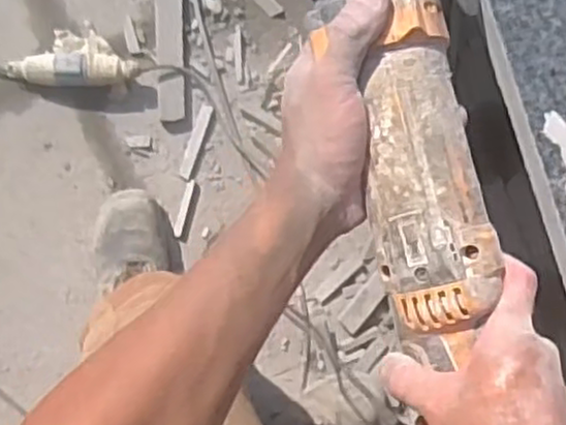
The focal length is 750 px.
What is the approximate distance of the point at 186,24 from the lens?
1143mm

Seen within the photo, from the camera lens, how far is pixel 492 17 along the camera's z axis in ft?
1.524

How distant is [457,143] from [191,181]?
31.17 inches

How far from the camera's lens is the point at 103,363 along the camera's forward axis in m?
0.355

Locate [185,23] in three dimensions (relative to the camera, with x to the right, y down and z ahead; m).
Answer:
(-0.151, -0.288, 1.142)

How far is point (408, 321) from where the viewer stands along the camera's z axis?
0.411 meters

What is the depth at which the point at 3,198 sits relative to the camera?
1121 mm

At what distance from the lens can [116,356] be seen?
0.357 m

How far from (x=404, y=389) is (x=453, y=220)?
94 millimetres

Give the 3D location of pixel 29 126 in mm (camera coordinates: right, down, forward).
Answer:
(-382, -128, 1112)

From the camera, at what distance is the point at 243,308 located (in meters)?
0.378

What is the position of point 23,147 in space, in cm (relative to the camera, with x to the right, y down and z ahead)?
(-39.3, -9.8, 111.5)

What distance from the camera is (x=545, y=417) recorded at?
372 millimetres

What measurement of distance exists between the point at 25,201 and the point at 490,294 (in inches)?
34.99

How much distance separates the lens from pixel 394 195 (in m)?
0.404
